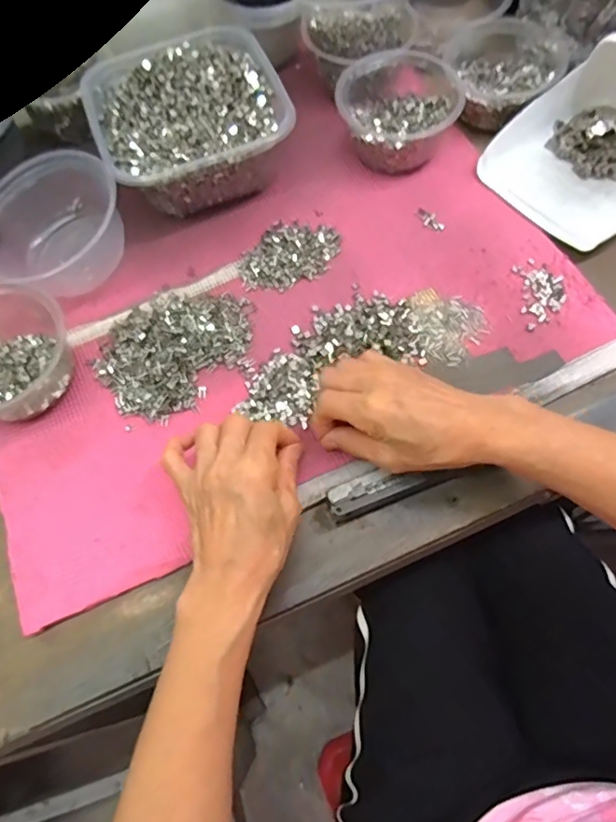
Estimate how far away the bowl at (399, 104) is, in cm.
52.5
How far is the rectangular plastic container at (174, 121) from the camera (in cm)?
52.6
